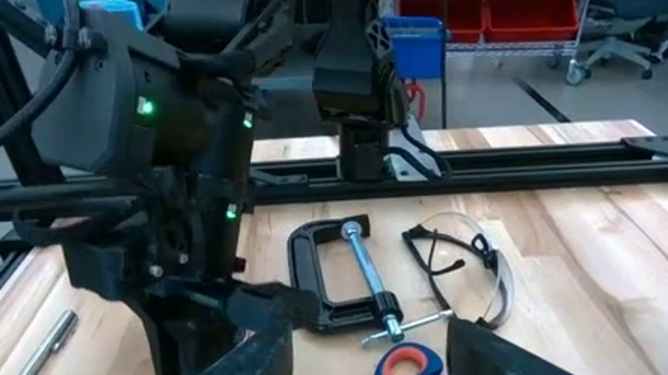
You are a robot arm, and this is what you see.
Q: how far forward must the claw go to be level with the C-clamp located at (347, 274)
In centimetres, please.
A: 31.0 centimetres
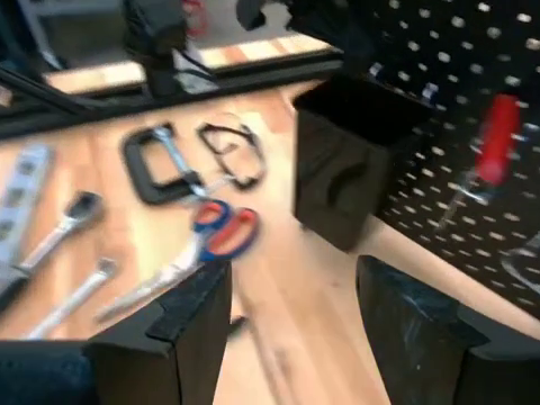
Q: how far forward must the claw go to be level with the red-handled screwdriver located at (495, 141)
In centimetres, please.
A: 18.5 centimetres
